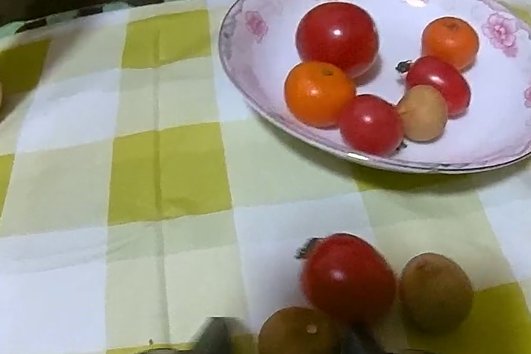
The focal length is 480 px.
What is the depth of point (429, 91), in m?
0.207
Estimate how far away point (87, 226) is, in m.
0.197
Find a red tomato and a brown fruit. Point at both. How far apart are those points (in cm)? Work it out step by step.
Red tomato: pixel (348, 279), depth ≈ 16.0 cm
Brown fruit: pixel (299, 343), depth ≈ 15.0 cm
Gap in the image plane ≈ 2.5 cm
Depth gap = 16.0 − 15.0 = 1.0 cm
Straight-line distance = √(gap in the image plane² + depth gap²) = √(2.5² + 1.0²) = 2.7 cm
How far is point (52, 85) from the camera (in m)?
0.256
